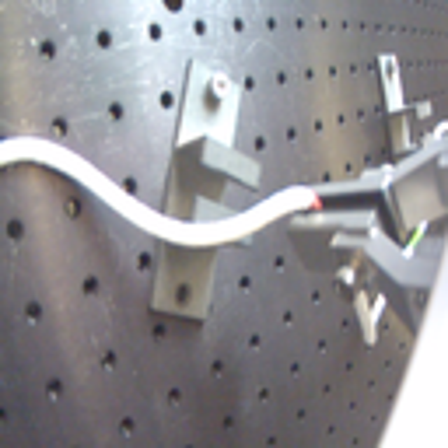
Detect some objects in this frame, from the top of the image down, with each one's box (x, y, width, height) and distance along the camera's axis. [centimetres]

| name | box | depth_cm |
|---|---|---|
| grey metal bracket | [378, 52, 52, 109] | 25.7 |
| grey metal bracket | [150, 63, 112, 259] | 13.7 |
| white cable | [0, 136, 318, 112] | 11.8 |

